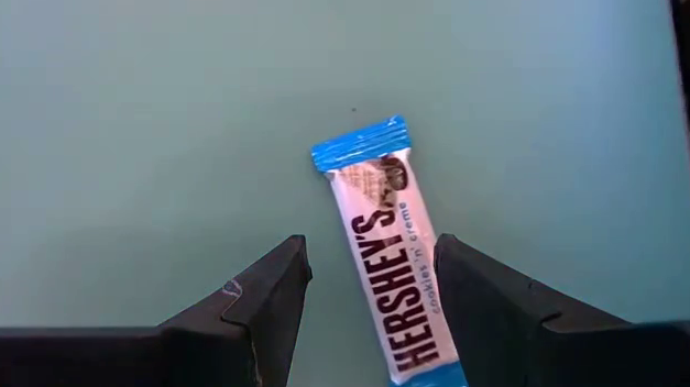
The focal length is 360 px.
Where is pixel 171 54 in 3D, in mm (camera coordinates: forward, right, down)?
(140, -69, -55)

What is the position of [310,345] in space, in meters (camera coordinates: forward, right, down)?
(0.140, -0.013, 0.060)

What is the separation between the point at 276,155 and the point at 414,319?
0.274ft

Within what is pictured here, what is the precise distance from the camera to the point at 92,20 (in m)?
0.138

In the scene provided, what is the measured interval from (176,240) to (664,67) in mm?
224

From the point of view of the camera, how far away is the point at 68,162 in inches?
5.35

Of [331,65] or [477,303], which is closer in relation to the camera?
[477,303]

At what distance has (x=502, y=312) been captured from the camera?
0.071 m

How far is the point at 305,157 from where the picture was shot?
0.471 ft

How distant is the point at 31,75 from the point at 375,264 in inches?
5.95

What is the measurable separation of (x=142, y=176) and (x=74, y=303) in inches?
2.09

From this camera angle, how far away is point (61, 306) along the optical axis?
0.130 meters

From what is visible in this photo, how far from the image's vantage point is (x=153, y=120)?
0.456ft

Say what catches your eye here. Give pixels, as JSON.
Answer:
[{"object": "white-and-blue bar", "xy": [391, 276]}]

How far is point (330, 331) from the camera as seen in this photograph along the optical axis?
142 millimetres

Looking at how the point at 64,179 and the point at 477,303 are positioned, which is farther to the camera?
the point at 64,179

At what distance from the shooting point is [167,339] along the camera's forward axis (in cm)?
3.5
